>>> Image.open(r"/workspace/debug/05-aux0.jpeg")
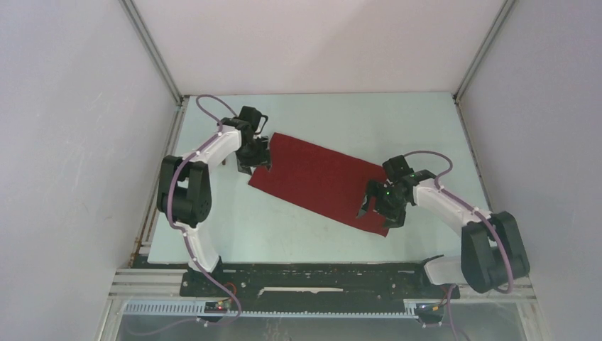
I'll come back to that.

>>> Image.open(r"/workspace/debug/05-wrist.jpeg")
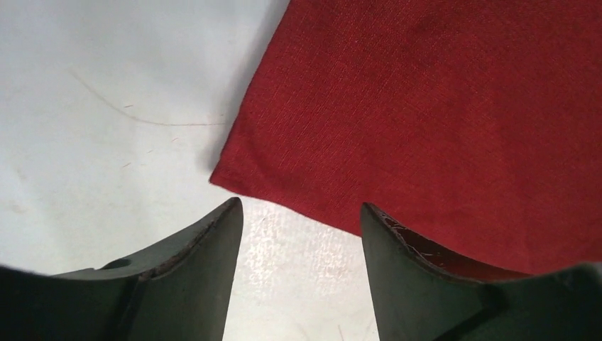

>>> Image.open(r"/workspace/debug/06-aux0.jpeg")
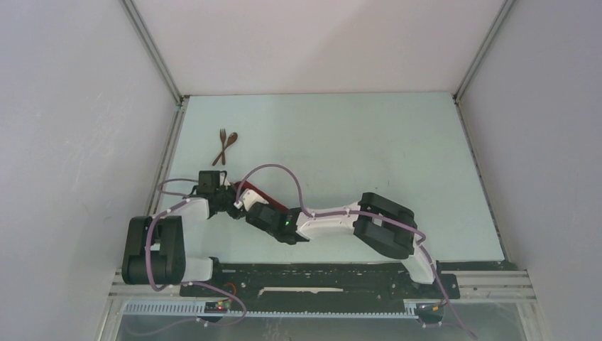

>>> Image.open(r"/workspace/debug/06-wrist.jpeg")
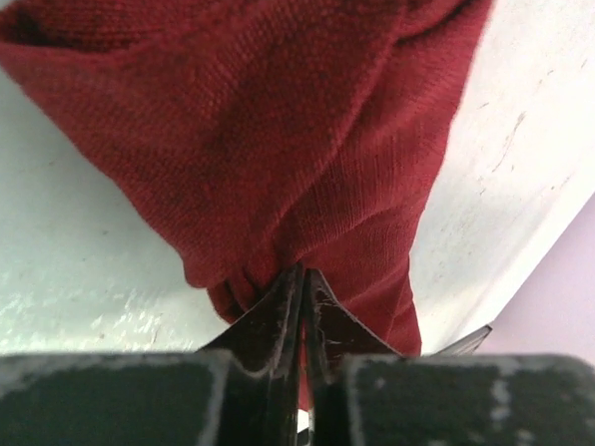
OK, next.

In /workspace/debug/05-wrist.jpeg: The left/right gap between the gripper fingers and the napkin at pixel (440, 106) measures 83 millimeters right.
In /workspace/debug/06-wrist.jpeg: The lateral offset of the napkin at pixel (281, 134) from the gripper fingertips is 4 millimeters left.
